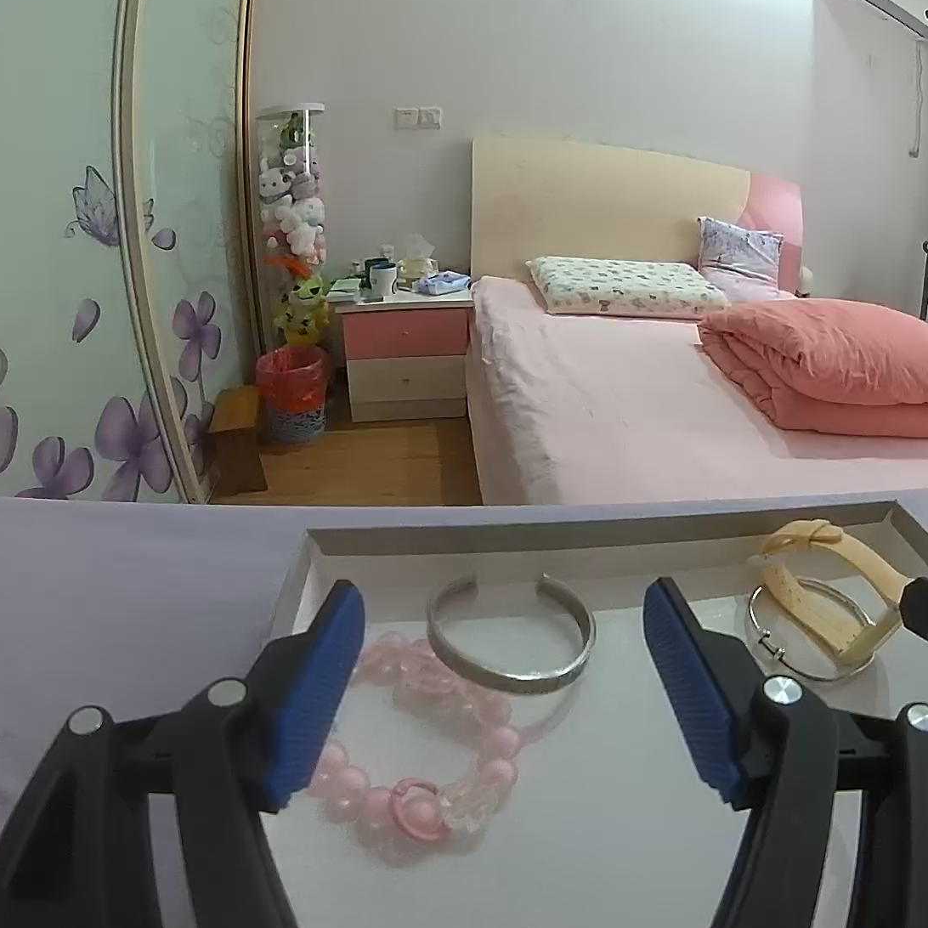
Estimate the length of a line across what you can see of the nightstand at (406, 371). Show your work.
Real size ~ 46.2 cm
Endpoints: (403, 290), (408, 418)
Size in the image = sqrt((408 - 403)**2 + (418 - 290)**2) = 128 px
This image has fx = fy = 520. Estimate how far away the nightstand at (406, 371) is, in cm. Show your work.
Depth = focal length * real size / size in the image = 520 * 46.2 / 128 = 187.7 cm
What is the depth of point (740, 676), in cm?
7.5
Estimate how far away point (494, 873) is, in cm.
12.6
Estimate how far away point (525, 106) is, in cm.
167.2
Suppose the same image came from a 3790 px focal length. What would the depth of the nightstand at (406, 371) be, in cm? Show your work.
Depth = focal length * real size / size in the image = 3790 * 46.2 / 128 = 1368.0 cm
